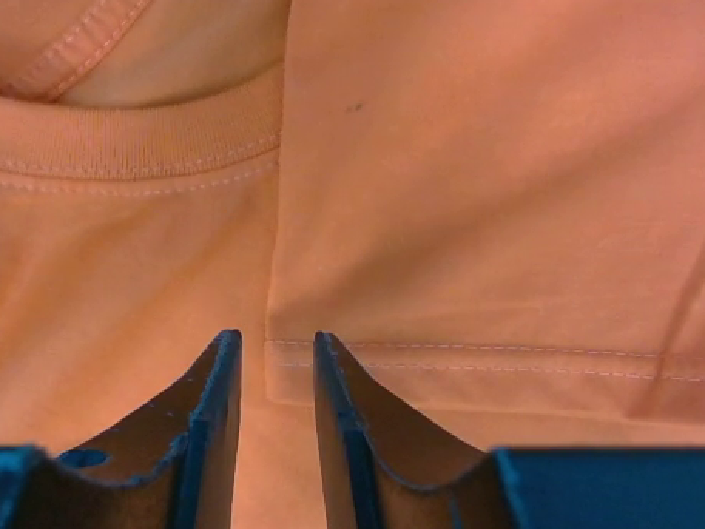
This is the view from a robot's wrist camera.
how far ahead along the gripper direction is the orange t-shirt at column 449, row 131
5.1 cm
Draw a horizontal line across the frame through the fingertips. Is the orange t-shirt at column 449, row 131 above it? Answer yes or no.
Yes
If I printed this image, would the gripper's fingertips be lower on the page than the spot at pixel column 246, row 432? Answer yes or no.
No
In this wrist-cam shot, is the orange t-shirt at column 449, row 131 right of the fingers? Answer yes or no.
Yes
